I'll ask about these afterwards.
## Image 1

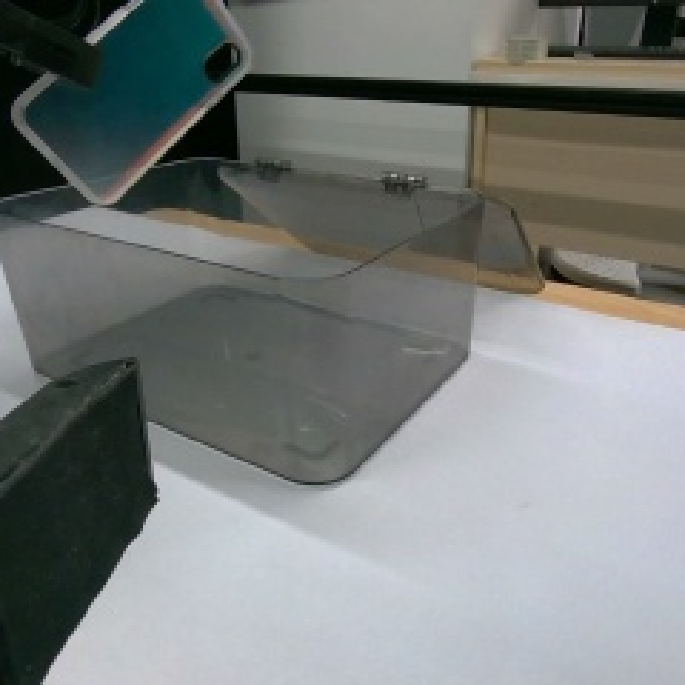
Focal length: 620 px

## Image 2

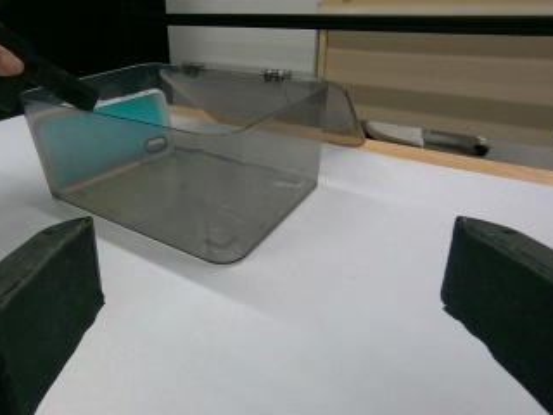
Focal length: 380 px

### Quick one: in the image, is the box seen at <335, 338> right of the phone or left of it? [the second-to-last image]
Right.

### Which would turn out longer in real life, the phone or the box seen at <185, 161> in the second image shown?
The box.

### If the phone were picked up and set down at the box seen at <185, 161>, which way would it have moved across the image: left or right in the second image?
Right.

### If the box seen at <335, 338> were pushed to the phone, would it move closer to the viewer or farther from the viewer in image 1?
Farther.

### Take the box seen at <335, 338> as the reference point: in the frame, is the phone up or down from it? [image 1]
Up.

